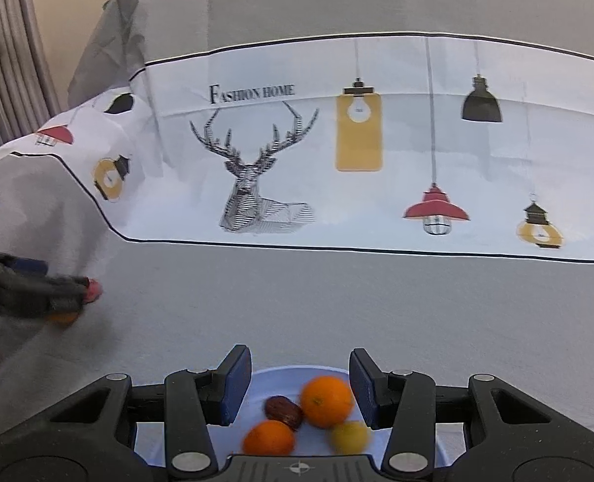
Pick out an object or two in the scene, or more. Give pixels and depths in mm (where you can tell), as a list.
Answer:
- yellowish fruit [351,436]: 224 mm
- dark date [284,413]: 237 mm
- pale blue bowl [277,375]: 264 mm
- curtain [4,53]

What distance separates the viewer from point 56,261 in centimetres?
38.7

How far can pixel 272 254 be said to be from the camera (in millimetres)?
422

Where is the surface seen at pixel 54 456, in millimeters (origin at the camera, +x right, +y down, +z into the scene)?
(-45, 38, 48)

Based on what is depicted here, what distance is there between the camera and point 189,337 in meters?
0.33

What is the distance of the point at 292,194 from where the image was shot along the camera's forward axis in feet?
1.62

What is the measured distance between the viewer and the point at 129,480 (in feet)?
0.15

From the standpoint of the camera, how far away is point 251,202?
50.1cm

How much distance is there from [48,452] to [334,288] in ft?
1.07

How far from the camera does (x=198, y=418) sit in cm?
7.0

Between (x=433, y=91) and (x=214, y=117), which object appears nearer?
(x=433, y=91)

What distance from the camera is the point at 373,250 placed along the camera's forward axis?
0.41 metres

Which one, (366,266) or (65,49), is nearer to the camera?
(366,266)

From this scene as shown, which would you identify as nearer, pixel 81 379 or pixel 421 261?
pixel 81 379

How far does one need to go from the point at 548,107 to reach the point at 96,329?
2.073 feet

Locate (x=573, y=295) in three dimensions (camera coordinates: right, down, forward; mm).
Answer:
(288, 51, 302)

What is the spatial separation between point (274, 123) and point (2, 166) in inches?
15.38

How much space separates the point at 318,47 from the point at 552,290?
430 millimetres
